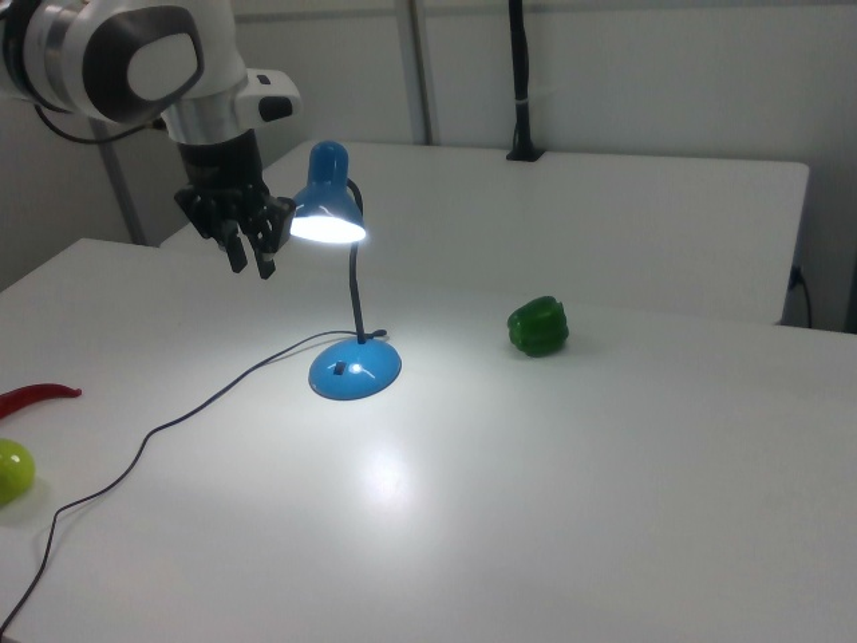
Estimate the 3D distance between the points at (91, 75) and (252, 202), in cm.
22.6
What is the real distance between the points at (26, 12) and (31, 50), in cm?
3.5
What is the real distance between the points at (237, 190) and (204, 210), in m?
0.077
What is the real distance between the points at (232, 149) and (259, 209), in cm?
7.6
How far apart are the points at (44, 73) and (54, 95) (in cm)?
2.0
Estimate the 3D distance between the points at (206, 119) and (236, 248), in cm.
18.8
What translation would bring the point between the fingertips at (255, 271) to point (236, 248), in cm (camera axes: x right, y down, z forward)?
-1.8, -2.4, -1.2
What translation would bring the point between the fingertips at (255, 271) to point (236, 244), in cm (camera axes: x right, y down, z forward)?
-1.8, -2.9, -1.4
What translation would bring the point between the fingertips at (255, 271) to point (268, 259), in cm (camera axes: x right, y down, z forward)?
2.2, -1.1, -3.3
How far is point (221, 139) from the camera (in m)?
0.776
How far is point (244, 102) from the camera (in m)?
0.755
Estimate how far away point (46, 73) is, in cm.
64.7
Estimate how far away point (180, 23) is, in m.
0.665
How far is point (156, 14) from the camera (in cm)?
65.1
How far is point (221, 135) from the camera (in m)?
0.759
